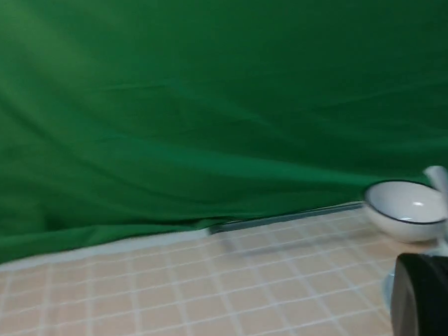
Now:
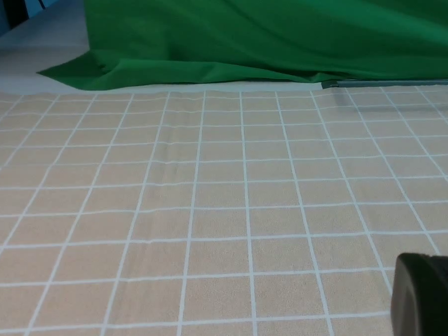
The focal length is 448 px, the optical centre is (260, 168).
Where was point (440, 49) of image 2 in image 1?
[307, 185]
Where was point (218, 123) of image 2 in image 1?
[107, 294]
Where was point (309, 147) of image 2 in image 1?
[203, 307]
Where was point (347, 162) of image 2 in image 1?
[242, 317]
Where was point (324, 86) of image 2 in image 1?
[210, 232]
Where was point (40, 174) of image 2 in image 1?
out of view
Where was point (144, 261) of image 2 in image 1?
out of view
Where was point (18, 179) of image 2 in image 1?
out of view
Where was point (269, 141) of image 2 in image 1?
[162, 307]
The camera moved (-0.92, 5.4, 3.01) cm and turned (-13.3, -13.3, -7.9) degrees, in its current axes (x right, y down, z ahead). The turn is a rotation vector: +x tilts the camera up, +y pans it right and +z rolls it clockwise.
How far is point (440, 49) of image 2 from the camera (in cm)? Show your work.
Same point in image 1: (307, 185)
Lens distortion: small
Corrected for the turn = (307, 185) rotated by (13.3, 13.3, 7.9) degrees = (423, 92)
Disparity in y = 92 - 49 = 43 px
Pixels from centre = 92 - 168 = -76 px
Depth = (focal length * move down - pixels from centre * move ahead) / disparity = (448 * 5.4 - (-76) * 3.01) / 43 = (2419.2 - (-228.76)) / 43 = 2647.96 / 43 = 61.6 cm
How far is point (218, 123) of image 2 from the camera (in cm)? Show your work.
Same point in image 1: (107, 294)
Lens distortion: small
Corrected for the turn = (107, 294) rotated by (13.3, 13.3, 7.9) degrees = (212, 170)
Disparity in y = 170 - 123 = 47 px
Pixels from centre = 170 - 168 = 2 px
Depth = (focal length * move down - pixels from centre * move ahead) / disparity = (448 * 5.4 - 2 * 3.01) / 47 = (2419.2 - 6.02) / 47 = 2413.18 / 47 = 51.3 cm
